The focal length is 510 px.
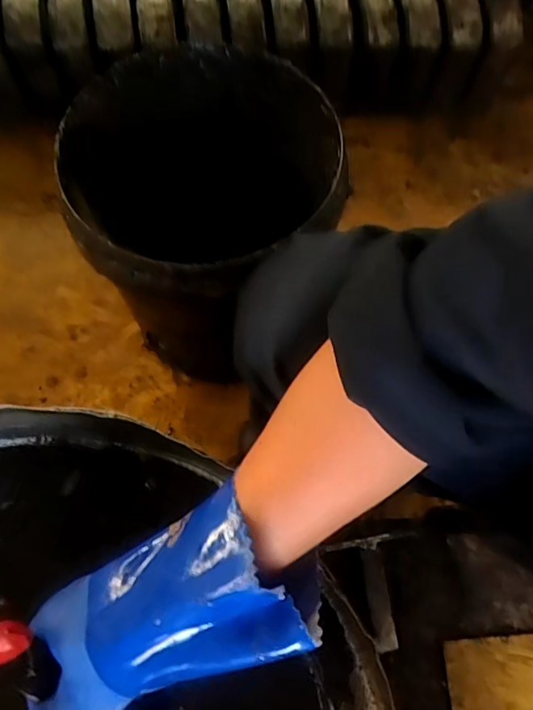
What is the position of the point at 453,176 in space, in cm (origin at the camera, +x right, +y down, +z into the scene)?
(38.4, -36.8, 105.3)

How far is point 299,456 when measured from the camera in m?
0.255

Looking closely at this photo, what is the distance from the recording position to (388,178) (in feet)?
3.386

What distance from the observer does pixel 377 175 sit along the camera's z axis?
1027 millimetres

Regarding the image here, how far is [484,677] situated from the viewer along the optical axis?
2.134ft

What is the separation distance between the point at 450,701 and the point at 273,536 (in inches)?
21.87

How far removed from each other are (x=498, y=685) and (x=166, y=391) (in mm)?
601

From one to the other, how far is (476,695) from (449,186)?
87.3cm

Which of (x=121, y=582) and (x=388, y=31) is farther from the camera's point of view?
(x=388, y=31)

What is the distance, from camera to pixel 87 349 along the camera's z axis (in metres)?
0.846

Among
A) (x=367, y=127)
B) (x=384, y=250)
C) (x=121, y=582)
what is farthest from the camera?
(x=367, y=127)

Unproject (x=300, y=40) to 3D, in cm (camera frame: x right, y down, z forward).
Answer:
(6.7, -62.4, 101.6)

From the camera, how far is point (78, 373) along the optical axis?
32.65 inches

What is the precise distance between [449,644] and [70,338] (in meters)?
0.717

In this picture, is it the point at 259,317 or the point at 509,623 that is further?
the point at 509,623

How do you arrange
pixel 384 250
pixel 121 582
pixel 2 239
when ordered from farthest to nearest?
1. pixel 2 239
2. pixel 121 582
3. pixel 384 250

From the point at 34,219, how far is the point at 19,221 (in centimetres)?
2.9

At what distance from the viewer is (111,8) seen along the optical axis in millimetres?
912

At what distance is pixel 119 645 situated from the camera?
0.916 ft

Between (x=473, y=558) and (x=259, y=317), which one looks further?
(x=473, y=558)

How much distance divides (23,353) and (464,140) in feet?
3.058

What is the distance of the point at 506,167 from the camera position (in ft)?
3.213

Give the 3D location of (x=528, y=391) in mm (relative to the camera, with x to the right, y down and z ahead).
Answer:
(104, 15, 202)
